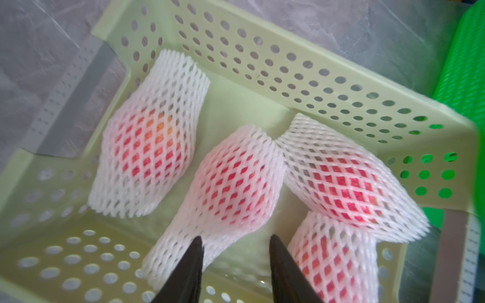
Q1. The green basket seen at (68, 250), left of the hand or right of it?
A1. left

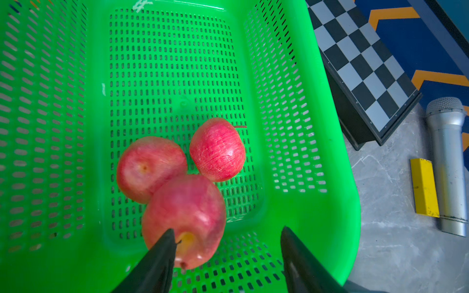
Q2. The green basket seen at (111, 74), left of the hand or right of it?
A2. left

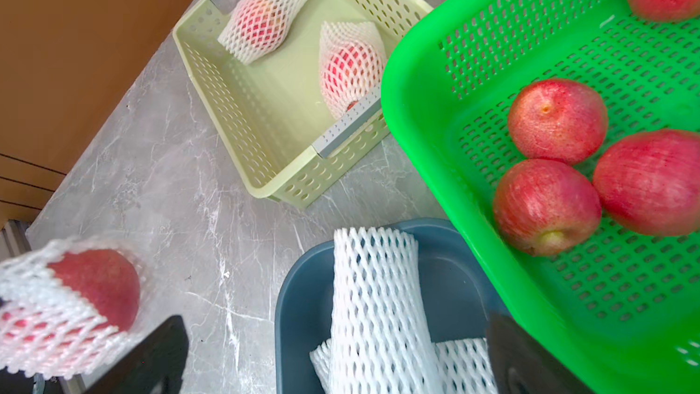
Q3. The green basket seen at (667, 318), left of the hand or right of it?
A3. right

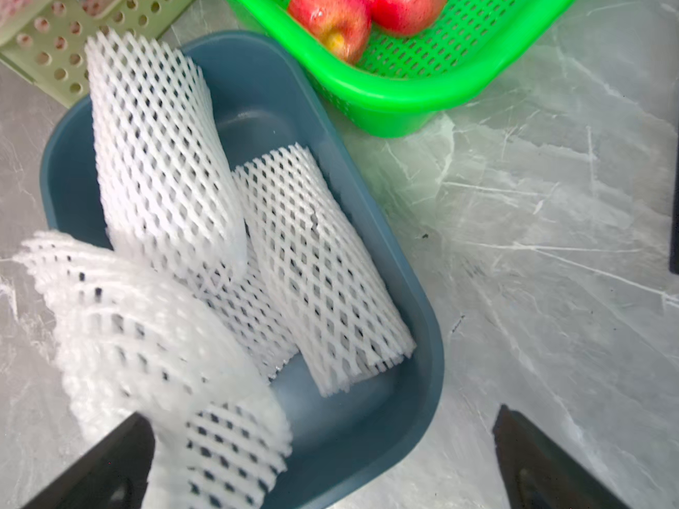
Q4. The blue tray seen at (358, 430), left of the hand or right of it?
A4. right

